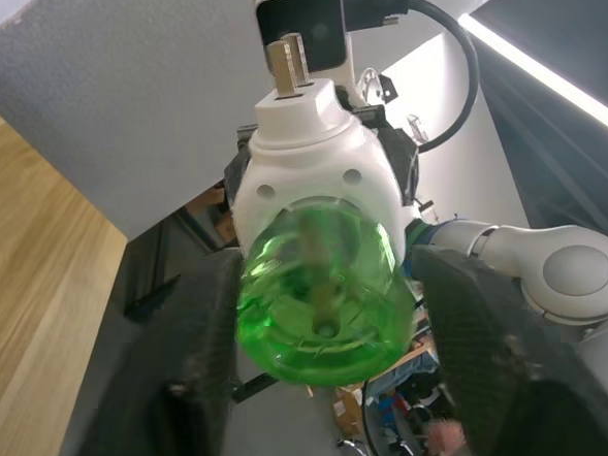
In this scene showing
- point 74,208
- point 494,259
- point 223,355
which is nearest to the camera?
point 223,355

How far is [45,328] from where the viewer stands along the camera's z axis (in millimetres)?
345

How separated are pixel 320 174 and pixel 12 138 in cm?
48.2

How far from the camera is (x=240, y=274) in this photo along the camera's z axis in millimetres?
98

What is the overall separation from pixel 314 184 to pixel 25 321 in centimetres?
32.8

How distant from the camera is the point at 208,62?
2.235 feet

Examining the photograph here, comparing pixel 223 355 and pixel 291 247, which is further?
pixel 291 247

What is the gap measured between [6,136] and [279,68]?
1.515ft

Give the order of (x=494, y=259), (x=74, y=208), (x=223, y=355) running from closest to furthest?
(x=223, y=355) < (x=494, y=259) < (x=74, y=208)

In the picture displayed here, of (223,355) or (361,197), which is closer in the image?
(223,355)

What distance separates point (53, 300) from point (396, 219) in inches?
14.41

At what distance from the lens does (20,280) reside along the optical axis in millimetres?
349

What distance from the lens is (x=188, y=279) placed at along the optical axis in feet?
0.282

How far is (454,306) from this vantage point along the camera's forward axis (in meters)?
0.083

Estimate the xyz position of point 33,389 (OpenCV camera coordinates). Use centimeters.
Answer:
(-20.5, 12.2, 30.2)

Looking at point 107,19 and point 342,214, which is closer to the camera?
point 342,214

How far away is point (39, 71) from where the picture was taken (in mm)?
598

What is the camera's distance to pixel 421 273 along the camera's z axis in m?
0.104

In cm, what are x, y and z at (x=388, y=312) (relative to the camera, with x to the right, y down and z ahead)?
(1.9, 1.9, 9.3)

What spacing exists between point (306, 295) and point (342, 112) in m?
0.061

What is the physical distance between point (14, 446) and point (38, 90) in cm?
54.9

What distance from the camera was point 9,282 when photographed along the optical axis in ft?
1.108

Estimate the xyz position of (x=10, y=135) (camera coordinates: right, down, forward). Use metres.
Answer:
(-0.335, -0.105, 0.454)
